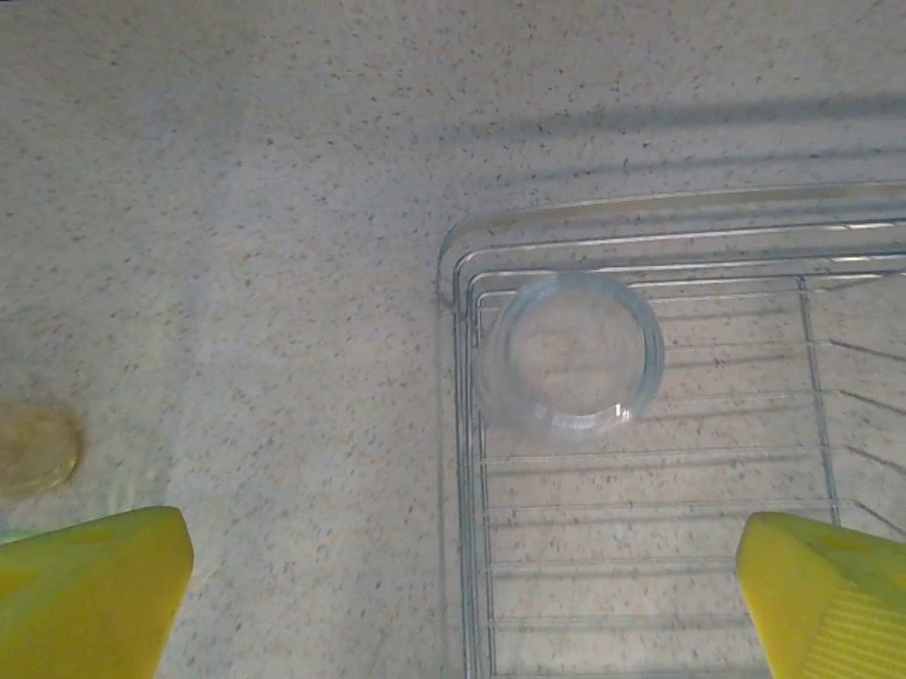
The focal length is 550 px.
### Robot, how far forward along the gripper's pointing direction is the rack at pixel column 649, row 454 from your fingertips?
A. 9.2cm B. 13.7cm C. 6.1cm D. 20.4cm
D.

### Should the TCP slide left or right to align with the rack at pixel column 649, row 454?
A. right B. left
A.

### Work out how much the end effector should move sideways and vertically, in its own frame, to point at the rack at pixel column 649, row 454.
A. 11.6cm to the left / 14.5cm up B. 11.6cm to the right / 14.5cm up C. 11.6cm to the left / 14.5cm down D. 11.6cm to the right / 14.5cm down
D.

